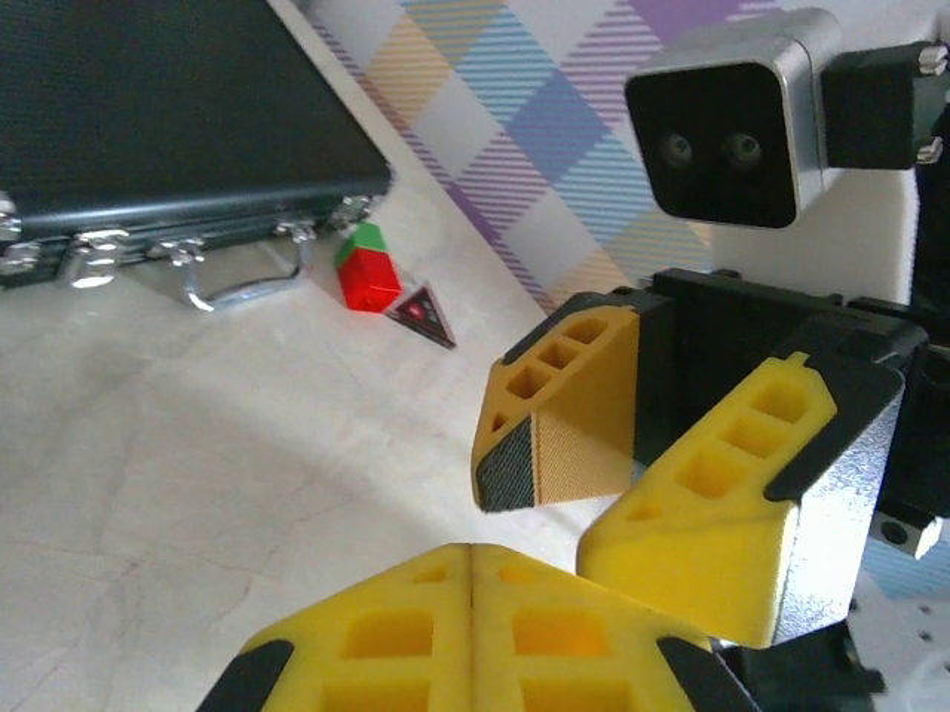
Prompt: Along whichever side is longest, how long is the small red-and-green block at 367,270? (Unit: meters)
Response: 0.066 m.

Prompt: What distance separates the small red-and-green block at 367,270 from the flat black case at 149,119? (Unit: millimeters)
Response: 169 mm.

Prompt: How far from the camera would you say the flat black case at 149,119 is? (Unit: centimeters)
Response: 32.6 cm.

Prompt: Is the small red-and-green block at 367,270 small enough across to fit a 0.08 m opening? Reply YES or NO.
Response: YES.

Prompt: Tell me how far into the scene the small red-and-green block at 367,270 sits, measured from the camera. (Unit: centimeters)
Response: 44.0 cm.

